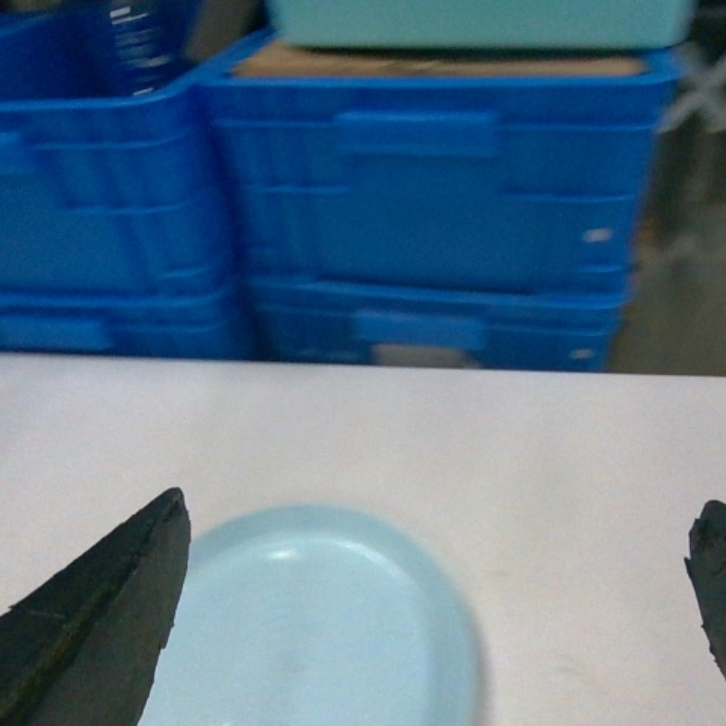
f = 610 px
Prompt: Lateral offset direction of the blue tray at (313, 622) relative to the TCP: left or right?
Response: left

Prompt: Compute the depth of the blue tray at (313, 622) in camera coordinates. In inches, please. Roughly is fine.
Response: 13

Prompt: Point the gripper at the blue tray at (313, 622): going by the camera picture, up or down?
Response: down

